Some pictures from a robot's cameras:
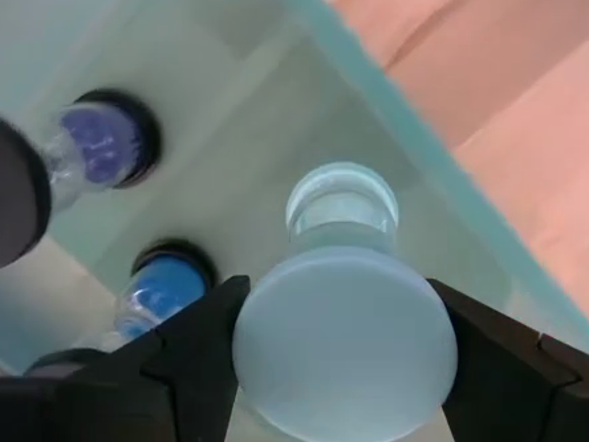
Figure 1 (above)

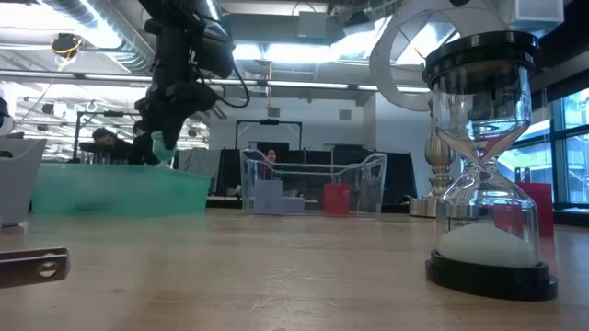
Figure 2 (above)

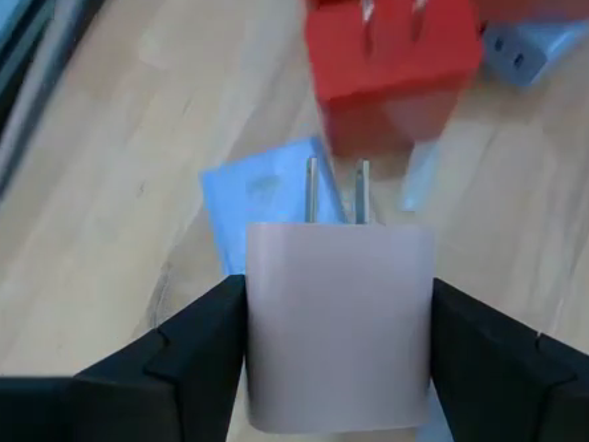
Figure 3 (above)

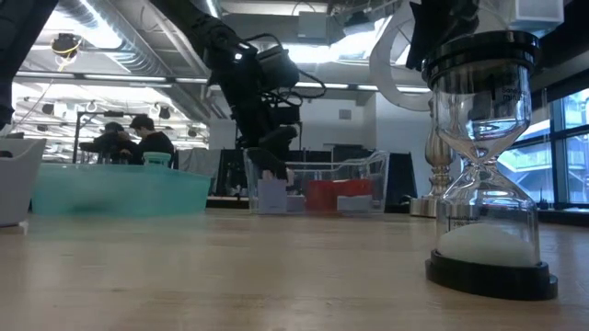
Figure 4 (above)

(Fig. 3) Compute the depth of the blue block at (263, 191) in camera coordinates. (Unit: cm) 14.4
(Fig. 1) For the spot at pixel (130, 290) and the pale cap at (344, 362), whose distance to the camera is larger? spot at pixel (130, 290)
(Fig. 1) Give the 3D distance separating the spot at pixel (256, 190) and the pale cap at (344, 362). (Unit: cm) 13.9
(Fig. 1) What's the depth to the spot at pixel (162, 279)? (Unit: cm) 20.1
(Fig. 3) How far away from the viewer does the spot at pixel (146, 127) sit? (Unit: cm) 19.1
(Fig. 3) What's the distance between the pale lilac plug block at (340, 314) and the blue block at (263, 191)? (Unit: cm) 6.6
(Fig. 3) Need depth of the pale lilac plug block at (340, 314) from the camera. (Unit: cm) 8.8
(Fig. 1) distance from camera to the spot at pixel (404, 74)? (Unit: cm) 18.9
